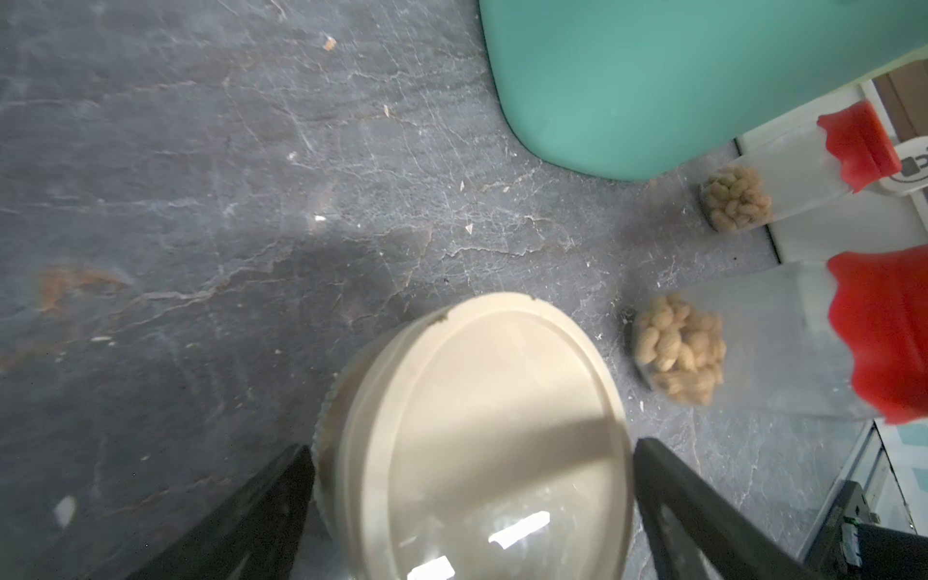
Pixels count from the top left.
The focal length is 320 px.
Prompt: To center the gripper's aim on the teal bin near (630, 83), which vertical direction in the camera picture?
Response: Up.

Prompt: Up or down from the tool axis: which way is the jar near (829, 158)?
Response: Up.

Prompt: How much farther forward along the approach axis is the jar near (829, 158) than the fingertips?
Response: 0.232 m.

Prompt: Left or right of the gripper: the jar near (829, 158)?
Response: Right.

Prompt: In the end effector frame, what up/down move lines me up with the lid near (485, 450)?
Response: 0.019 m up.

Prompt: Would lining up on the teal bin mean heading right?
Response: Yes.

